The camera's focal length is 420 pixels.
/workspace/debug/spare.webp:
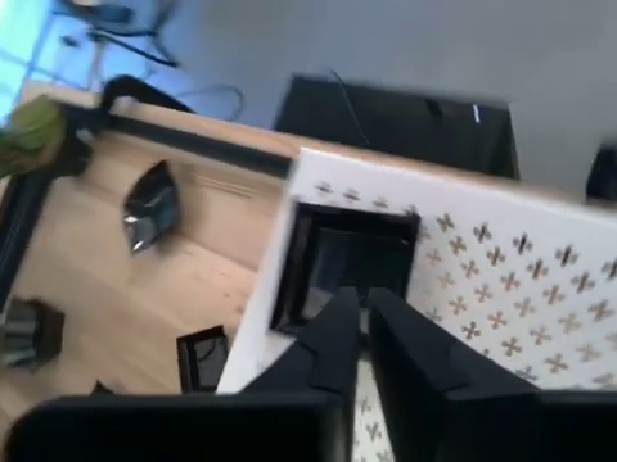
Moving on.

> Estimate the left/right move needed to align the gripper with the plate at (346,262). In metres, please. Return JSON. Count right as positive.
{"right_m": -0.002}
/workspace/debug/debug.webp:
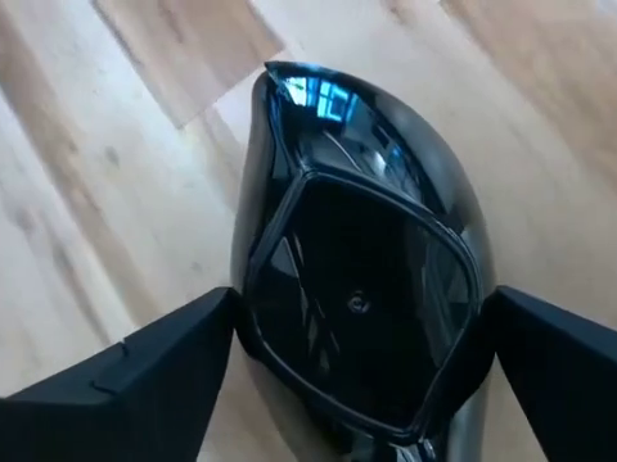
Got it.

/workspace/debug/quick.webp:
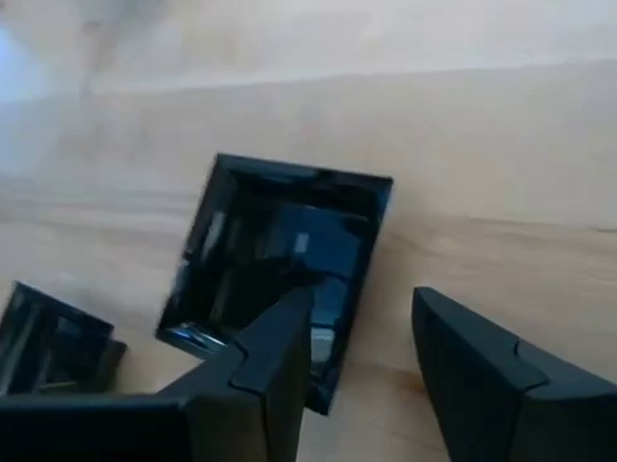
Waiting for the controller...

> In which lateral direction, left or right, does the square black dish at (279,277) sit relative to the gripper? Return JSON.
{"answer": "left"}
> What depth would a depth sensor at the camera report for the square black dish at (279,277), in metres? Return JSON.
{"answer_m": 0.128}
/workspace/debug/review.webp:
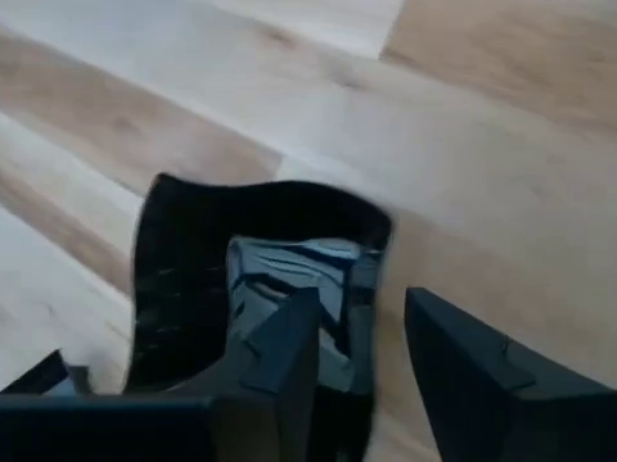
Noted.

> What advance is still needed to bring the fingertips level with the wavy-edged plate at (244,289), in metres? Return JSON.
{"answer_m": 0.041}
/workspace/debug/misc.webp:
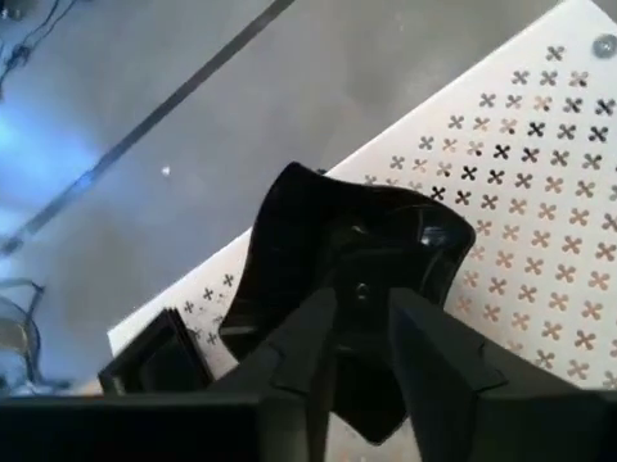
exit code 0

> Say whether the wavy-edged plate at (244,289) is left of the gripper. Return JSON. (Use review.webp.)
{"answer": true}
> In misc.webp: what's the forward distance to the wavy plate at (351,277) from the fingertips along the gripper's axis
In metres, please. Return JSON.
{"answer_m": 0.054}
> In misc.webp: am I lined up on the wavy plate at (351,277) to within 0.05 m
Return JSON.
{"answer": true}
